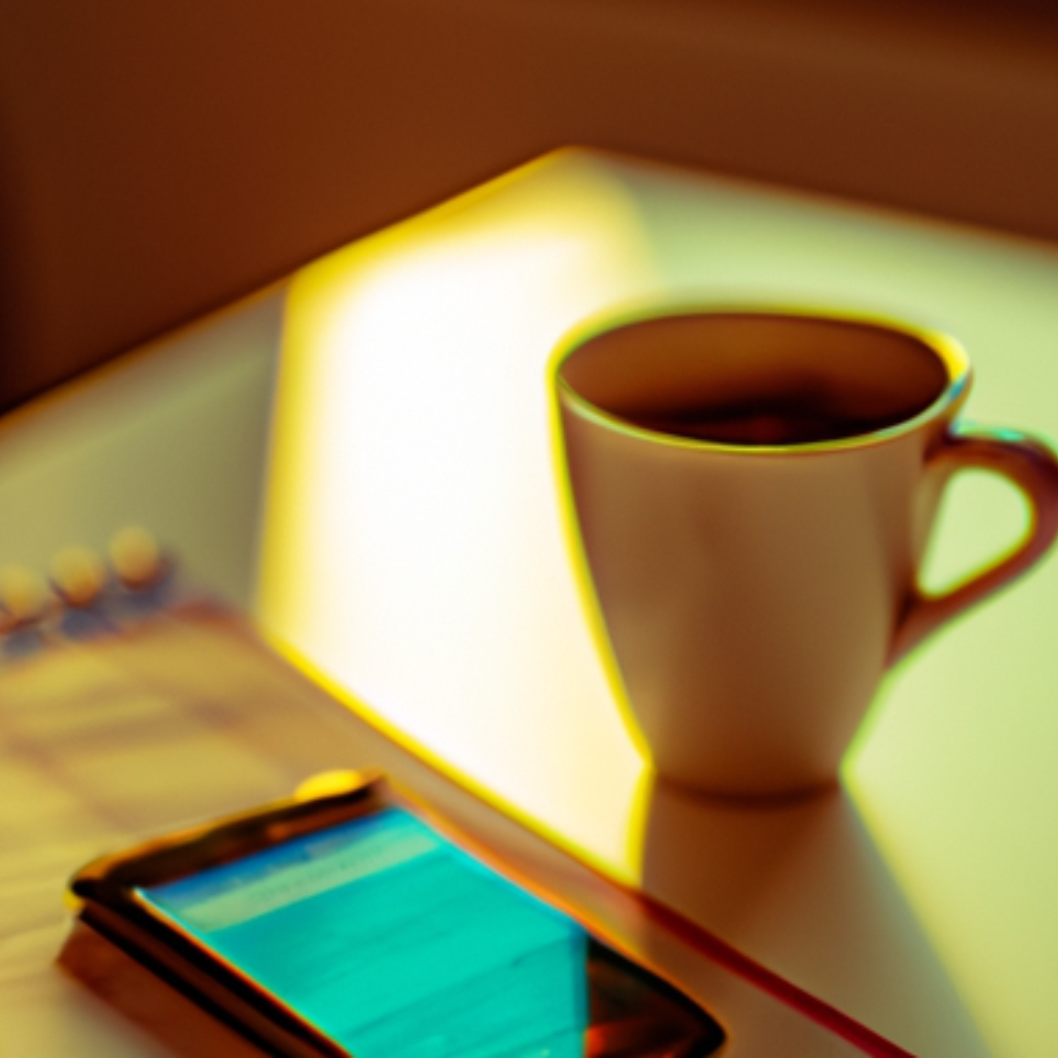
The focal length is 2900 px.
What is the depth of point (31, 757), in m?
0.610
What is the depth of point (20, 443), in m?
0.726
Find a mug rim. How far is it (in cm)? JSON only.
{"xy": [765, 309], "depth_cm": 62.5}
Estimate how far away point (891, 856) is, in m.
0.585
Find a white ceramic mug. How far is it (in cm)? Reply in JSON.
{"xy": [770, 520], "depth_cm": 56.2}
